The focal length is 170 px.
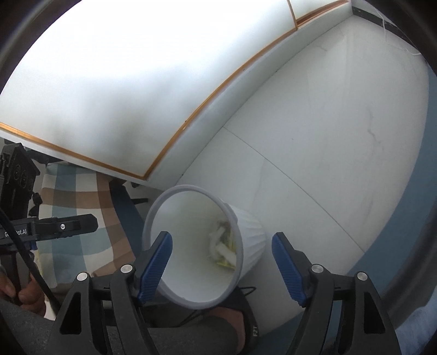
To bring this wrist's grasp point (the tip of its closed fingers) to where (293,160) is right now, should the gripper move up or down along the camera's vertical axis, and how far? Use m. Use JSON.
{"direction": "up", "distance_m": 0.114}

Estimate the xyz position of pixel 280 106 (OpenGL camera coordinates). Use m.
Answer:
(0.183, 0.259, -0.457)

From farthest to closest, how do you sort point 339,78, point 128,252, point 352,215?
point 339,78 > point 352,215 > point 128,252

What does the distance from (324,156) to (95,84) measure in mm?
558

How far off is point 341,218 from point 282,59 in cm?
56.4

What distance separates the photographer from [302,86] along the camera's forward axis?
433mm

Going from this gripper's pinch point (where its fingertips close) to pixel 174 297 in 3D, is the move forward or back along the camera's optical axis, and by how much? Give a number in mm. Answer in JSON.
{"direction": "forward", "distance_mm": 99}

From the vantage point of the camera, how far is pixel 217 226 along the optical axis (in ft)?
1.448

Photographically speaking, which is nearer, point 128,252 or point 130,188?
point 128,252

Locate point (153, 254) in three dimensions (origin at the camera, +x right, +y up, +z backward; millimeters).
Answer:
(-39, -37, -87)

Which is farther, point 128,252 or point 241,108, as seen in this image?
point 241,108

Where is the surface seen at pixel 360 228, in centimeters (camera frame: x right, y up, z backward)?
(33.7, -9.3, -30.0)

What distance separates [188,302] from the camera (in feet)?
0.711

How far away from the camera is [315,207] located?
36.8 centimetres

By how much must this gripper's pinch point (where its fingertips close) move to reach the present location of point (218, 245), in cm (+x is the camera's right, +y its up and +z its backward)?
(-1.1, -10.9, -29.8)

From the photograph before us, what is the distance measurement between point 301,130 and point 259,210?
0.258 meters

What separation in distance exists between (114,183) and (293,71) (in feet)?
2.363

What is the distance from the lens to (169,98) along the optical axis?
358mm

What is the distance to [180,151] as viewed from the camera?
0.494 metres

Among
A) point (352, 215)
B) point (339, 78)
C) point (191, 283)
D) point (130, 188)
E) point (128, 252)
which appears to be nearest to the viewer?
point (128, 252)

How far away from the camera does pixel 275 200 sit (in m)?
0.419

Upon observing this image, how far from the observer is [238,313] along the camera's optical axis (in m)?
0.324

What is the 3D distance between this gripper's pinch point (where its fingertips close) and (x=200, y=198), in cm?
20.5

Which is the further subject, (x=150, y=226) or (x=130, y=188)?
(x=130, y=188)

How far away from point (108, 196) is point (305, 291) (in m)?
0.444

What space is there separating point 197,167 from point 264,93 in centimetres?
34.3

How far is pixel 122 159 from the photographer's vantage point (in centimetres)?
38.5
